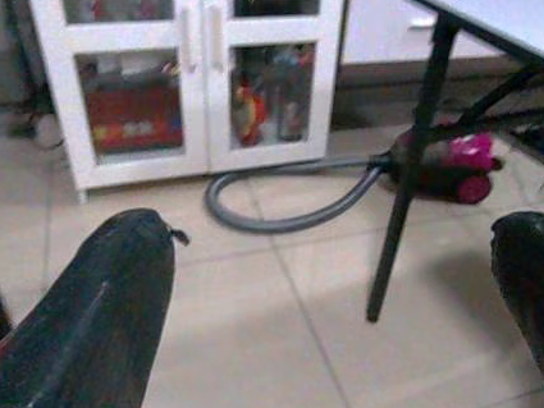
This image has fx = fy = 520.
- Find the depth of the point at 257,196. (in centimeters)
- 140.1 cm.
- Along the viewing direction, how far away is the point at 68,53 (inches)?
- 45.4 in.
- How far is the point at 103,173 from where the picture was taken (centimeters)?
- 136.8 cm.
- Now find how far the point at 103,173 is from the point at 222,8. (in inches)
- 20.4 in.
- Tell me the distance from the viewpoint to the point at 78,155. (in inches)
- 52.0 in.
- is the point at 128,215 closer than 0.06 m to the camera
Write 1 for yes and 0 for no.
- 0
